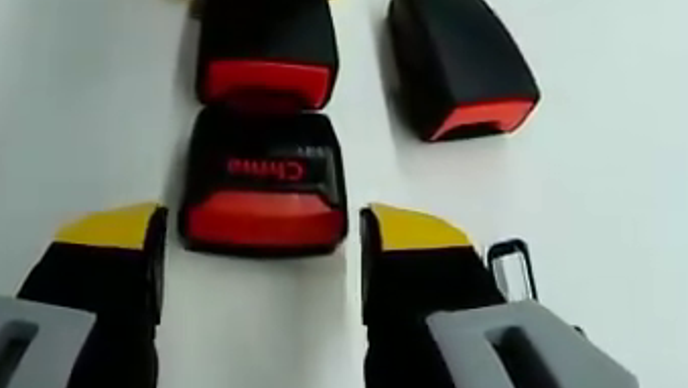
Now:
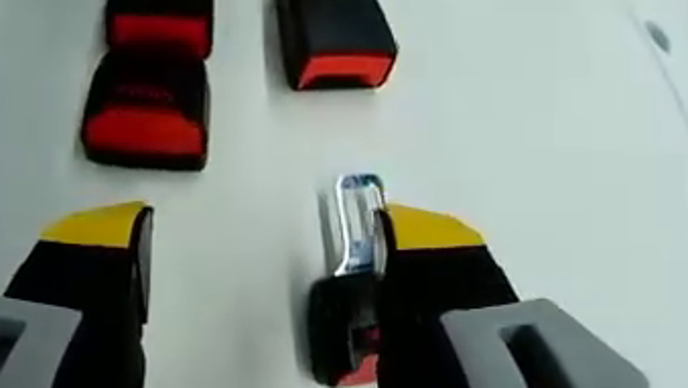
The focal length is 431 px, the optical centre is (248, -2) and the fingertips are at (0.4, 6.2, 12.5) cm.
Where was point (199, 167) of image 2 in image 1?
[332, 249]
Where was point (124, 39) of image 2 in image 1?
[222, 92]
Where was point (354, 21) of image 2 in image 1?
[493, 61]
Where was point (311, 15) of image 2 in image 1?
[446, 56]
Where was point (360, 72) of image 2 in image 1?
[498, 118]
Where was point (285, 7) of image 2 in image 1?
[408, 44]
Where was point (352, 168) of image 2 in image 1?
[496, 232]
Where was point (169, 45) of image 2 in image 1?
[280, 98]
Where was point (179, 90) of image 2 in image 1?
[310, 160]
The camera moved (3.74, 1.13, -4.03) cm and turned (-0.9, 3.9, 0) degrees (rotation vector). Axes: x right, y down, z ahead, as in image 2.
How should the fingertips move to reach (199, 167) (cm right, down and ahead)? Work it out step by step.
In image 1: (332, 249)
Lens distortion: too large to triangulate
Depth ≈ 16.3 cm
Right of the camera ≈ -1.9 cm
Down from the camera ≈ 6.8 cm
Offset = (right, down, depth) - fingertips = (-1.9, 6.8, 16.3) - (0.4, 6.2, 12.5) = (-2.3, 0.6, 3.8) cm
If I closed now, would that point be between the fingertips? no
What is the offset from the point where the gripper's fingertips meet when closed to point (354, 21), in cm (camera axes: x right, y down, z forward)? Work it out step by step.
In image 1: (493, 61)
Lens distortion: too large to triangulate
Depth ≈ 19.9 cm
Right of the camera = (x - centre x) × depth / focal length = (354 - 248) × 19.9 / 431 = 4.9 cm
Down from the camera = (y - centre y) × depth / focal length = (21 - (-2)) × 19.9 / 431 = 1.1 cm
Offset = (right, down, depth) - fingertips = (4.9, 1.1, 19.9) - (0.4, 6.2, 12.5) = (4.5, -5.1, 7.4) cm
If I closed now, would that point be between the fingertips? no
